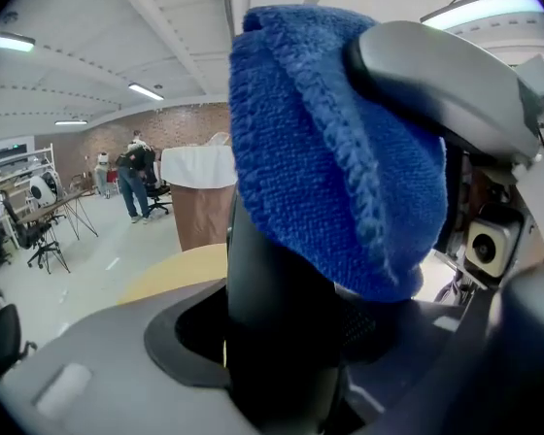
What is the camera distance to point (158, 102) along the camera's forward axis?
2.73 m

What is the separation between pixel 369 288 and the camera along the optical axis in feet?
0.23

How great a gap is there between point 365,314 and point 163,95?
16.117 ft

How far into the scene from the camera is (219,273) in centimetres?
42.2

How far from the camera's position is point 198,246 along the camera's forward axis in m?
0.94

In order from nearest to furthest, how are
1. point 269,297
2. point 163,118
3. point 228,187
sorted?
1. point 269,297
2. point 228,187
3. point 163,118

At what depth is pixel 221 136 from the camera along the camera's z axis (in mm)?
1148

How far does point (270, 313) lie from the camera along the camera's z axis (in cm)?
8.1

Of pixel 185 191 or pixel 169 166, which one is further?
pixel 185 191

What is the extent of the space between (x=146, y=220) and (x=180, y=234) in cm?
181.2

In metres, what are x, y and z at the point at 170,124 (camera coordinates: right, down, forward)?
(-2.778, -2.500, 3.087)

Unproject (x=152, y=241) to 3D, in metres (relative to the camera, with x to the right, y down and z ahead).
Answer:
(-1.538, 0.320, 1.572)

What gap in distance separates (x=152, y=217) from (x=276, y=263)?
2844 mm

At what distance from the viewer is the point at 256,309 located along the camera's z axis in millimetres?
82

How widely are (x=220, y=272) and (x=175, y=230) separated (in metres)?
1.84

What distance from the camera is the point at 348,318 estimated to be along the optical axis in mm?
76

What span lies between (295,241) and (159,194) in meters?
2.85

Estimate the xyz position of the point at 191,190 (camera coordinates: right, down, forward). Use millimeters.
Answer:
(-467, -153, 783)

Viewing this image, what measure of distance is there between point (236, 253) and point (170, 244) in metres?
1.94

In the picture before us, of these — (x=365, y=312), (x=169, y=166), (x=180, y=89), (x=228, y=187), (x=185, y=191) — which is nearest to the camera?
(x=365, y=312)

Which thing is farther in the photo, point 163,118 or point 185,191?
point 163,118

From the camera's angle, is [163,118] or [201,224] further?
[163,118]

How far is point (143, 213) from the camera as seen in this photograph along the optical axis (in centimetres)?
188.4
